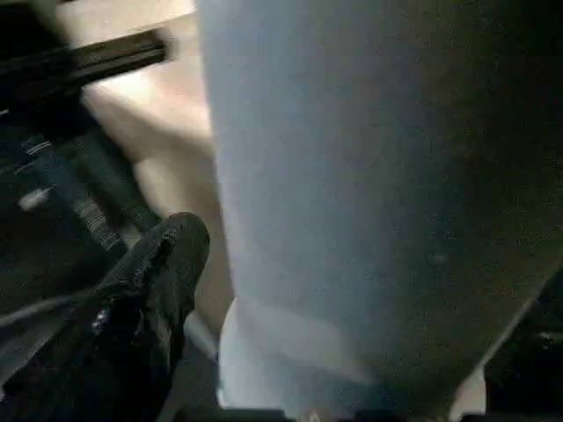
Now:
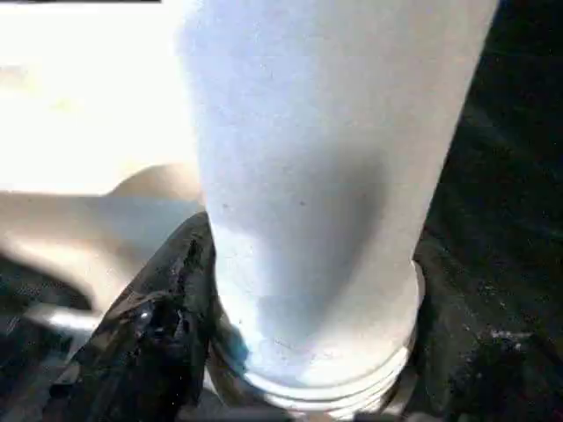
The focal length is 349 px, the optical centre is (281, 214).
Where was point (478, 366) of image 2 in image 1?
out of view
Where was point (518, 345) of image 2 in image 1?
out of view
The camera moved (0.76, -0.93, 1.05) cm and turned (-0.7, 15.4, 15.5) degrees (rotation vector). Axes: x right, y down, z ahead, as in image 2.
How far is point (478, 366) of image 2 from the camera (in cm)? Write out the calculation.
In image 1: out of view, so can't triangulate
Depth ≈ 6.2 cm
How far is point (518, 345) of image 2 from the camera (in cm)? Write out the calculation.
In image 1: out of view, so can't triangulate
Depth ≈ 5.8 cm
